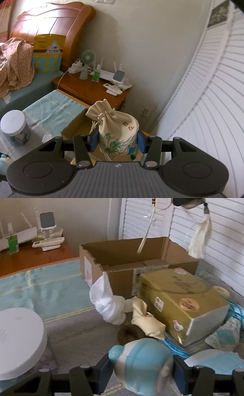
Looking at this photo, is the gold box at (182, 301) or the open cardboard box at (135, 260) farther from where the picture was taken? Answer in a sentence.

Of the pair the gold box at (182, 301) and the open cardboard box at (135, 260), the one farther out is the open cardboard box.

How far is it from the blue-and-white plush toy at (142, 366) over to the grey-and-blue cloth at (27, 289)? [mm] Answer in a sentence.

The distance separating the blue-and-white plush toy at (142, 366) and the grey-and-blue cloth at (27, 289) is roughly 334 mm.

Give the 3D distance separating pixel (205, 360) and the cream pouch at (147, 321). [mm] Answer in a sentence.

As the crow flies, pixel (205, 360) to the cream pouch at (147, 321) is 98 mm.

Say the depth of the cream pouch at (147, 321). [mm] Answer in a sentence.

The range from the camera to the cream pouch at (147, 321) is 262 mm.

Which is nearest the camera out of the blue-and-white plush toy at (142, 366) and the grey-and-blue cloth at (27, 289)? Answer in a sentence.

Checking the blue-and-white plush toy at (142, 366) against the grey-and-blue cloth at (27, 289), the one with less depth is the blue-and-white plush toy.

